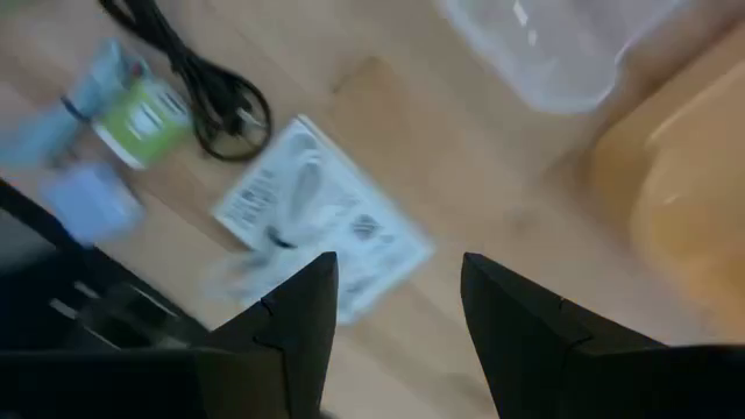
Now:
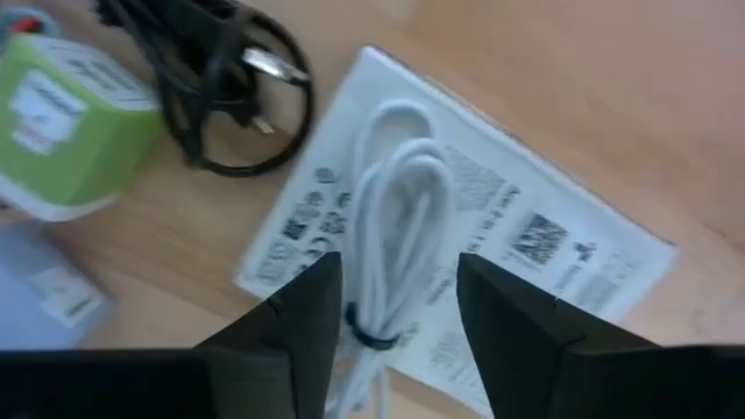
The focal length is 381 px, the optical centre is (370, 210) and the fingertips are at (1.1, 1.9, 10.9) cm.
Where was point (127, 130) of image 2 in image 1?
[177, 136]
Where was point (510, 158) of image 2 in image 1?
[359, 184]
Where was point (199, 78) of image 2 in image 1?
[215, 114]
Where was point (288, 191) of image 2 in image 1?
[248, 176]
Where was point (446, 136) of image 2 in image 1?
[327, 166]
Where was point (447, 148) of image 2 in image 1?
[326, 172]
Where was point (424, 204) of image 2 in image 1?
[308, 182]
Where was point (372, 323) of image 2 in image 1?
[286, 238]
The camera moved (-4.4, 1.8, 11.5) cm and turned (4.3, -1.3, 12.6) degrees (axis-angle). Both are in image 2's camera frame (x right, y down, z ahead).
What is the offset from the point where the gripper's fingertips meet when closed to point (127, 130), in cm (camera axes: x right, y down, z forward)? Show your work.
In image 1: (177, 136)
Lens distortion: small
Without the rotation = (177, 136) rotated by (-4.3, 1.3, -12.6) degrees = (181, 208)
Shift in y = 208 - 130 = 78 px
Pixels from centre = 208 - 210 = -2 px
Depth = (focal length · move down - pixels from centre · move ahead) / shift = (381 · 1.8 - (-2) · 11.5) / 78 = (685.8 - (-23)) / 78 = 708.8 / 78 = 9.1 cm
Right of the camera = (x - centre x) · depth / focal length = (127 - 370) · 9.1 / 381 = -5.8 cm
Down from the camera = (y - centre y) · depth / focal length = (130 - 210) · 9.1 / 381 = -1.9 cm
Offset = (right, down, depth) - fingertips = (-5.8, -1.9, 9.1) - (1.1, 1.9, 10.9) = (-6.9, -3.8, -1.8) cm
Is that point where the fingertips would close? no
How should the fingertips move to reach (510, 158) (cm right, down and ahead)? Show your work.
In image 1: (359, 184)
Lens distortion: small
Without the rotation = (359, 184) rotated by (-4.3, 1.3, -12.6) degrees = (365, 214)
Shift in x = 365 - 510 = -145 px
Pixels from centre = 365 - 370 = -5 px
Depth = (focal length · move right - pixels from centre · move ahead) / shift = (381 · (-4.4) - (-5) · 11.5) / (-145) = (-1676.4 - (-57.5)) / (-145) = -1618.9 / (-145) = 11.2 cm
Right of the camera = (x - centre x) · depth / focal length = (510 - 370) · 11.2 / 381 = 4.1 cm
Down from the camera = (y - centre y) · depth / focal length = (158 - 210) · 11.2 / 381 = -1.5 cm
Offset = (right, down, depth) - fingertips = (4.1, -1.5, 11.2) - (1.1, 1.9, 10.9) = (3.0, -3.4, 0.3) cm
Is that point where the fingertips would close? no
